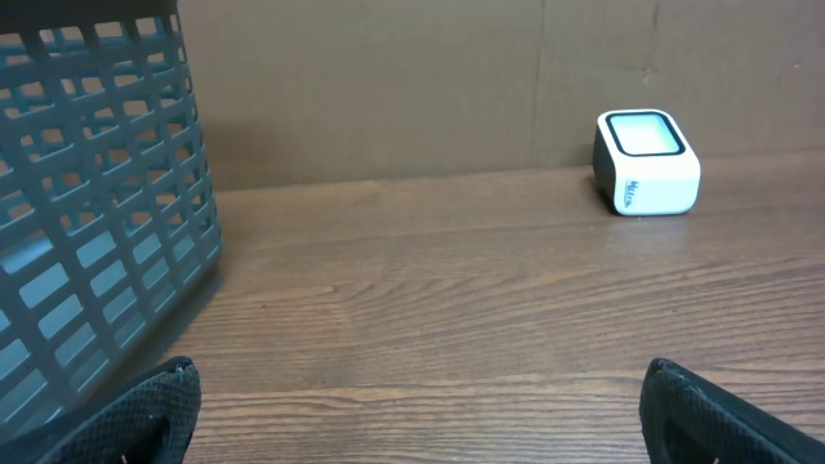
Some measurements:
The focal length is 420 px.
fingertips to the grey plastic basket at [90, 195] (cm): 25.0
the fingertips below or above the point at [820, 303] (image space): below
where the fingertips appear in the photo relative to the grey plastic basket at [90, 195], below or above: below
